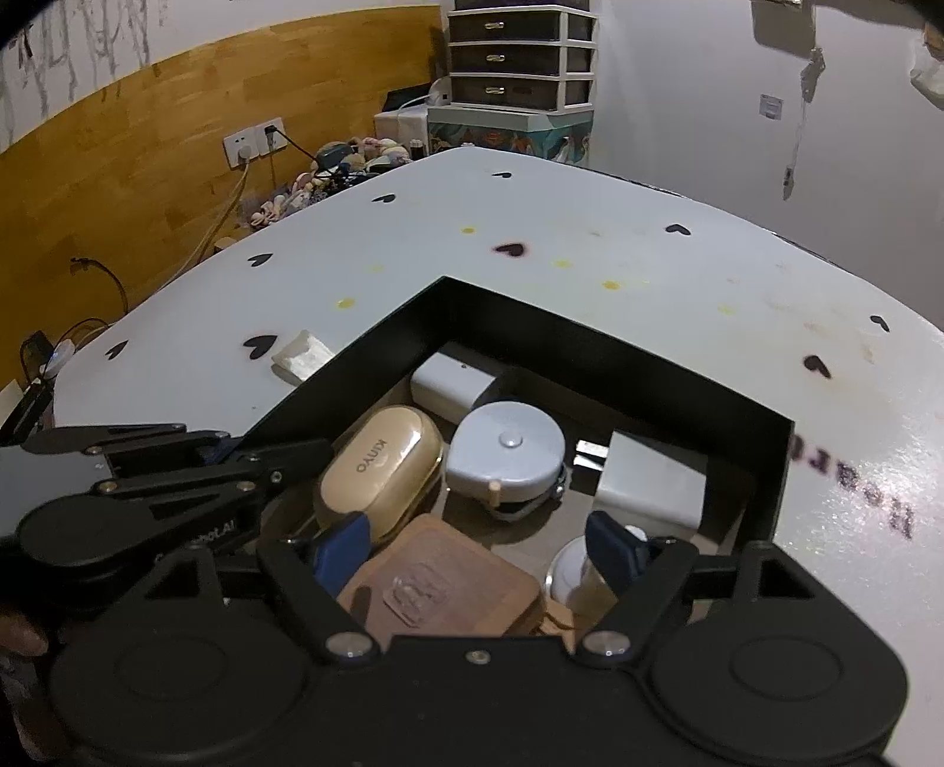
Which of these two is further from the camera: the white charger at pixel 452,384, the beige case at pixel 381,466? white charger
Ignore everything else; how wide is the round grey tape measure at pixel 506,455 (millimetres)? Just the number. 61
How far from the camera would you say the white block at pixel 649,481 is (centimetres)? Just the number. 19.0
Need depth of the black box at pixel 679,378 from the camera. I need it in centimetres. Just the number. 18.8
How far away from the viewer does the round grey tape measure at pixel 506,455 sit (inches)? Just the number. 8.0
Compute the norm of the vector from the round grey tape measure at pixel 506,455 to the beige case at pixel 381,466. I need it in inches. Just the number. 2.3
